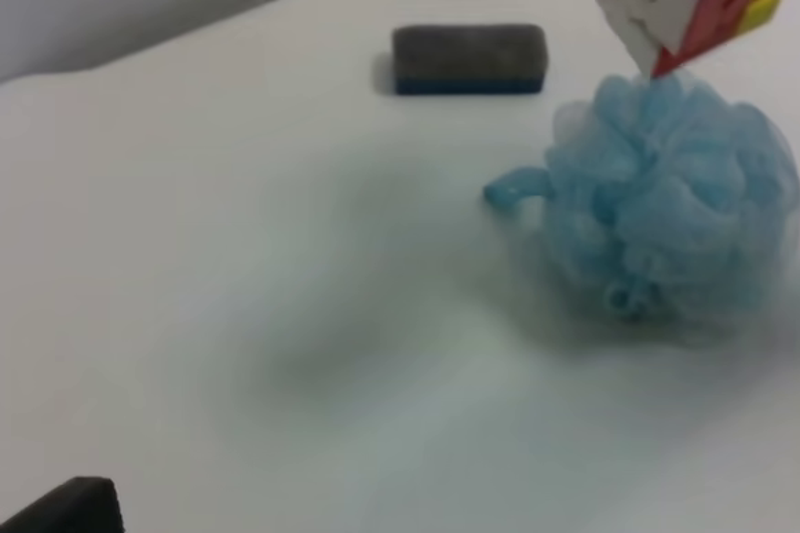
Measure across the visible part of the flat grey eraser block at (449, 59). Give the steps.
Physical span ~ 11.2 cm
Edges: (391, 59), (547, 59)
Span in pixels = 547 - 391 = 156 px
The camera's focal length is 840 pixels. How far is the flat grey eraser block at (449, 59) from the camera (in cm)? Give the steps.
Distance from the camera = focal length * physical span / span in pixels = 840 * 11.2 / 156 = 60.3 cm
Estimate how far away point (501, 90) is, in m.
0.610
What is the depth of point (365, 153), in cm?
57.2
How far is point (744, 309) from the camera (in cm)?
47.7
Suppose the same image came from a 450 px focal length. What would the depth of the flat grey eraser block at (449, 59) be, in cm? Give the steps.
Distance from the camera = focal length * physical span / span in pixels = 450 * 11.2 / 156 = 32.3 cm
